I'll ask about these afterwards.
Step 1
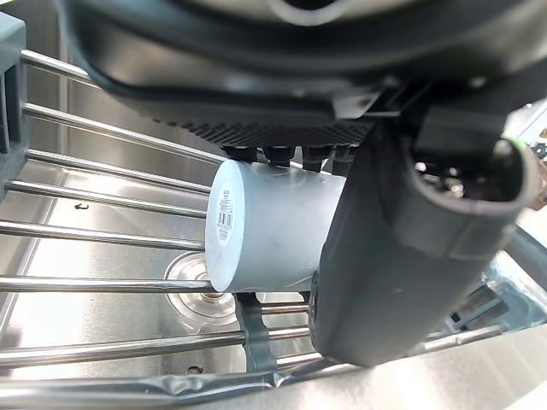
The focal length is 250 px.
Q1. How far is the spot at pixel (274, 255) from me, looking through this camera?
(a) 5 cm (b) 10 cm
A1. b

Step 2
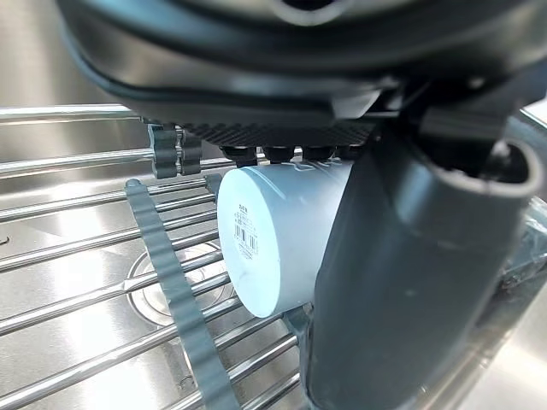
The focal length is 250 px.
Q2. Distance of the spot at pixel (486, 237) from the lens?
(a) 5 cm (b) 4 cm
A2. a

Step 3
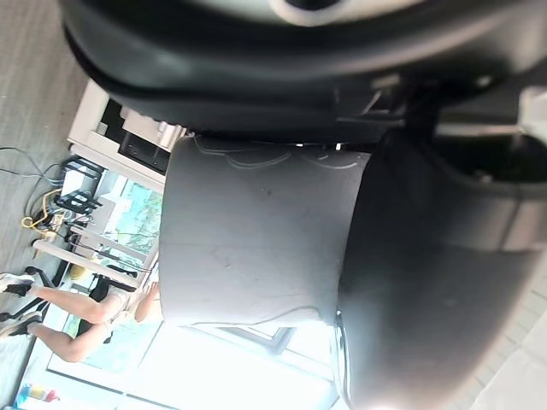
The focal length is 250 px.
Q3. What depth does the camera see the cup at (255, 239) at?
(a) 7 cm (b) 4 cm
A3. a

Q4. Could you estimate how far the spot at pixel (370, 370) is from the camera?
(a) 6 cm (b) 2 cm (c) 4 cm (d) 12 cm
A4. a

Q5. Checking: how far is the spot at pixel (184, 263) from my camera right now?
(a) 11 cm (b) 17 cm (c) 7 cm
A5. c

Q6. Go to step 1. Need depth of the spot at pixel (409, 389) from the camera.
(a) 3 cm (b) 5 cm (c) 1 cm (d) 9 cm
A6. d

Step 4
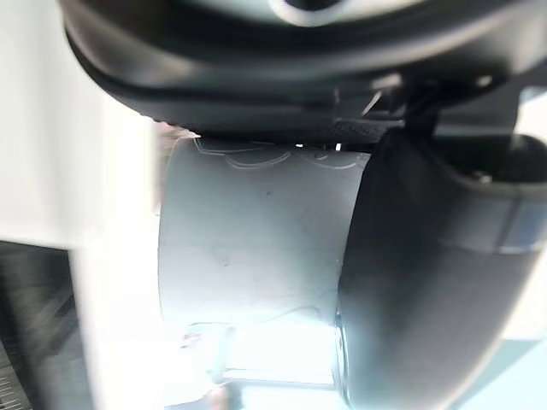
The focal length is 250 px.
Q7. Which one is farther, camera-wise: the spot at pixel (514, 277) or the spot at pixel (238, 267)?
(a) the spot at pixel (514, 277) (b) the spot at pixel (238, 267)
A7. b

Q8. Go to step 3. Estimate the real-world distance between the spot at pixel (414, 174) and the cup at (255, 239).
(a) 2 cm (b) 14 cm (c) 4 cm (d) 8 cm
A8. c

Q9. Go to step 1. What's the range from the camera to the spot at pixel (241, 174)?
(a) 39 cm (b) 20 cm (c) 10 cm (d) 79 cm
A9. c

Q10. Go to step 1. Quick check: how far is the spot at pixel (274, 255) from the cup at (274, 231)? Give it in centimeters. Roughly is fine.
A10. 1 cm

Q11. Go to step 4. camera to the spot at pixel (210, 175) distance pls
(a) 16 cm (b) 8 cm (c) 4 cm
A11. b

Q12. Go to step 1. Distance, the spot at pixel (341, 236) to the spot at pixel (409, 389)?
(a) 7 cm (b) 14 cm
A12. a

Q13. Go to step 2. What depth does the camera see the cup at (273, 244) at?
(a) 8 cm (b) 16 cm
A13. a

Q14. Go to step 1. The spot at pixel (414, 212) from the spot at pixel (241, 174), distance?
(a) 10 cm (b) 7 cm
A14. b

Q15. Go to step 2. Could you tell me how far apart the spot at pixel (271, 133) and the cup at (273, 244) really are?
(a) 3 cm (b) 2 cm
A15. a

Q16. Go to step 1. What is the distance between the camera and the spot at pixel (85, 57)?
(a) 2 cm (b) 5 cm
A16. b

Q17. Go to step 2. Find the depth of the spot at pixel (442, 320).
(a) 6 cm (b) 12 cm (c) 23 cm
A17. a

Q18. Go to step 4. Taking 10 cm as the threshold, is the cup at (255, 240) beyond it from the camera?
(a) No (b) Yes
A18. a

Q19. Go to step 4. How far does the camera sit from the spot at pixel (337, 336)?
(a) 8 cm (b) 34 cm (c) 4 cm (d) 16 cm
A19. a

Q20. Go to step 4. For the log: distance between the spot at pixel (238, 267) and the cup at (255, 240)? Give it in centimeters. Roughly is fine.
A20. 1 cm

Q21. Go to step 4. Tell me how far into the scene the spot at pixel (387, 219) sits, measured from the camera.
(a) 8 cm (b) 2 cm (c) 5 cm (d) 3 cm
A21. c

